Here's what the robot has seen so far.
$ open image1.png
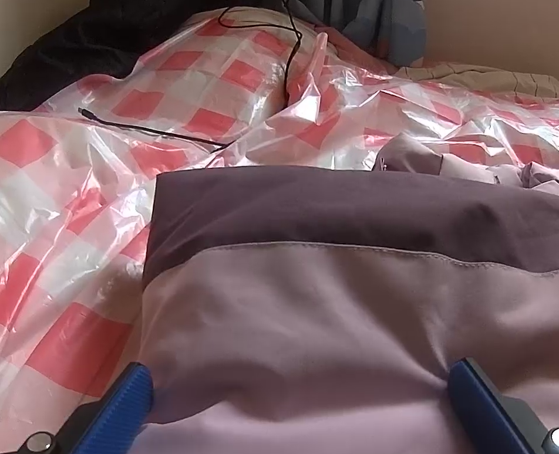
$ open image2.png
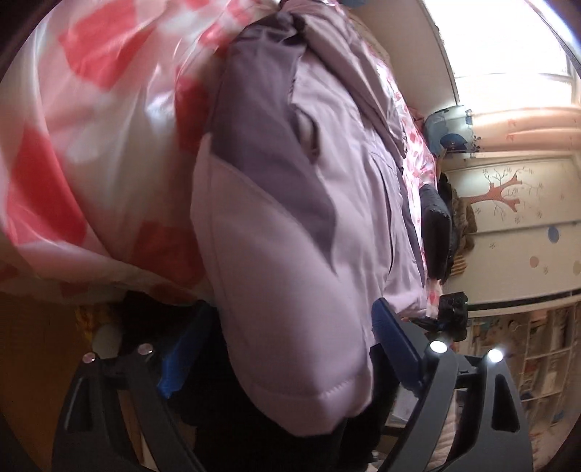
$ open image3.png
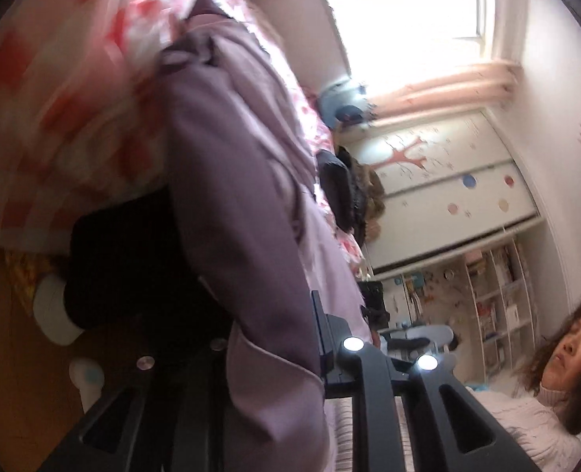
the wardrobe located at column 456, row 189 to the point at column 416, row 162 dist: 41.1 centimetres
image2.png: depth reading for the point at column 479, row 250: 121.6 centimetres
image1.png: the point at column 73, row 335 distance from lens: 17.4 centimetres
